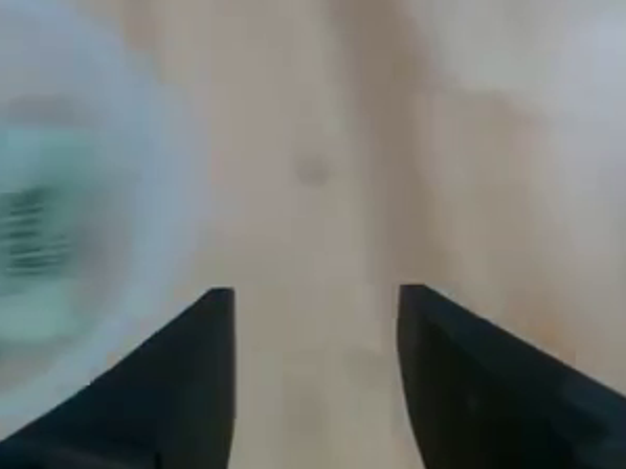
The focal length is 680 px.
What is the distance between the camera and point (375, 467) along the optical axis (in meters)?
0.24

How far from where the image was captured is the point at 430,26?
28.9 centimetres

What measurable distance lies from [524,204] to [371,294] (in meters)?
0.08

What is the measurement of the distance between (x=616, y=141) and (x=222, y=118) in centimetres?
18.3

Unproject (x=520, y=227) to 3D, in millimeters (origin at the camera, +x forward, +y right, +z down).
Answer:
(285, 84, -3)

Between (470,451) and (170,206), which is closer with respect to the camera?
(470,451)

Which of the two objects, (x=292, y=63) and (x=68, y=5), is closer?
(x=68, y=5)

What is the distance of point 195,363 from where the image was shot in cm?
7.7

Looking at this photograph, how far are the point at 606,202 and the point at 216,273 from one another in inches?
6.99

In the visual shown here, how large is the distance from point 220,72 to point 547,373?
19.7cm

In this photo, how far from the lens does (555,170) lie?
11.72 inches

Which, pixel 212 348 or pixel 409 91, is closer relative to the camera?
pixel 212 348

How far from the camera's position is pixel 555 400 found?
0.232 ft

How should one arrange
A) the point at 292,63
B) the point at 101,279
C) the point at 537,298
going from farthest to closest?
the point at 537,298 → the point at 292,63 → the point at 101,279

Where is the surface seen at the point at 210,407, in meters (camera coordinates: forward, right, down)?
(0.078, -0.012, 0.020)

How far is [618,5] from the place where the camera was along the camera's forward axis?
0.33m

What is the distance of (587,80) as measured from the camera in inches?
12.42

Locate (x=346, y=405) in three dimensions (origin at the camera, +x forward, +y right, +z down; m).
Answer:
(0.242, 0.011, 0.060)

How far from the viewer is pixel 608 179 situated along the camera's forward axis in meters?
0.31

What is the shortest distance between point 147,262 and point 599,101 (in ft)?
0.71

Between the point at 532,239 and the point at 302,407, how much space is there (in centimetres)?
12.1

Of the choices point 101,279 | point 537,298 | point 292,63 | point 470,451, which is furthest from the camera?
point 537,298

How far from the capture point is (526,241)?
28.5 cm
